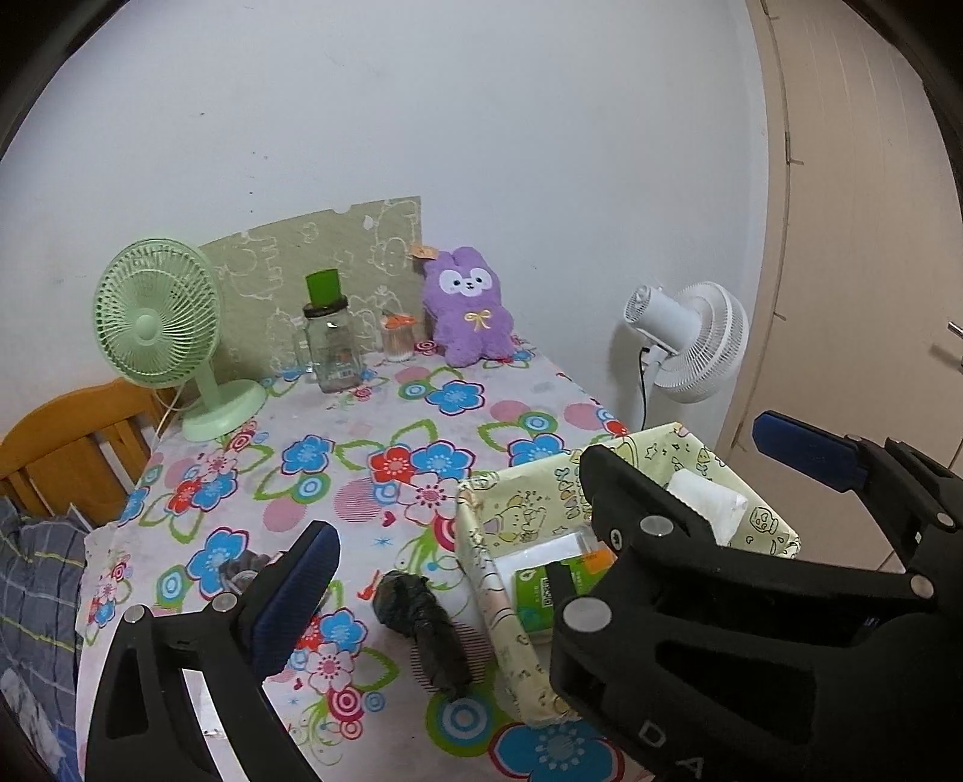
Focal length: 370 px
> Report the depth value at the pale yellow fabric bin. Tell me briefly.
26.4 centimetres from the camera.
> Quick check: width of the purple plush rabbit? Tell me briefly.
I'd say 12.0 centimetres.
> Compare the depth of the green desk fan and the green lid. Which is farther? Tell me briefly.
The green lid, by depth.
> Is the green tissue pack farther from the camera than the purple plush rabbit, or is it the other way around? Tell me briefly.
The purple plush rabbit is the more distant one.
